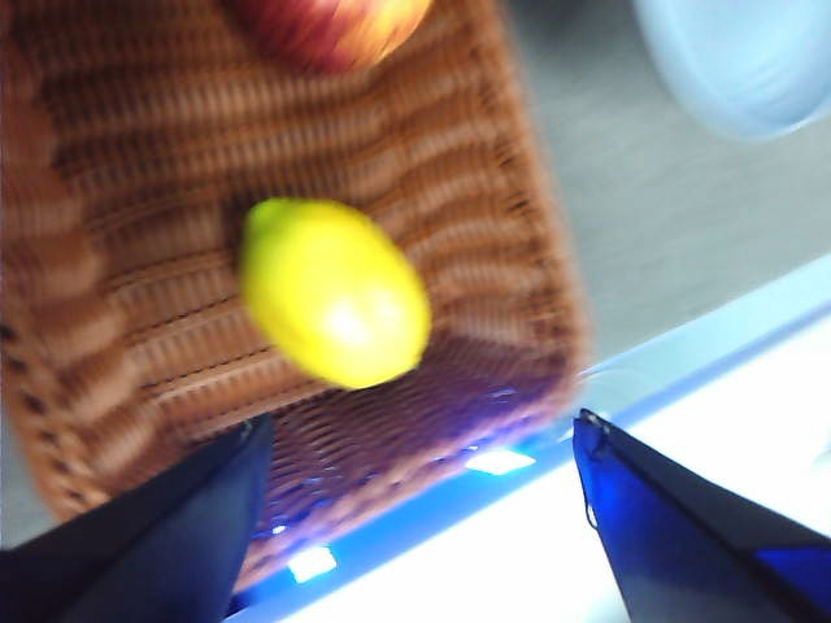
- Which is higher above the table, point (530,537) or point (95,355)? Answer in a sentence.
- Of point (530,537) and point (95,355), point (95,355) is higher.
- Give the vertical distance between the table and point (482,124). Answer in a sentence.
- Point (482,124) is 5.1 cm above the table.
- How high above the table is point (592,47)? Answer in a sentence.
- Point (592,47) is 0.0 cm above the table.
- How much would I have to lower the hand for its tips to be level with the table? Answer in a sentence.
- The fingertips are 14.0 cm off the table.
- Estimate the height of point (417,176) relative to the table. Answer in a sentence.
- Relative to the table, the height of point (417,176) is 1.8 cm.
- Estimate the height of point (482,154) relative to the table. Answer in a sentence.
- Point (482,154) is 4.8 cm above the table.
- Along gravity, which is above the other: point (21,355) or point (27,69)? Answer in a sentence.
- The one that's higher is point (21,355).
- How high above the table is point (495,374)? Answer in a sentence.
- Relative to the table, the height of point (495,374) is 4.5 cm.
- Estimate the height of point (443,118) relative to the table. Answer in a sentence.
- Measured up from the table, point (443,118) is at 3.6 cm.
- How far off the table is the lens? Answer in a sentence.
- The camera is 25.8 cm above the table.
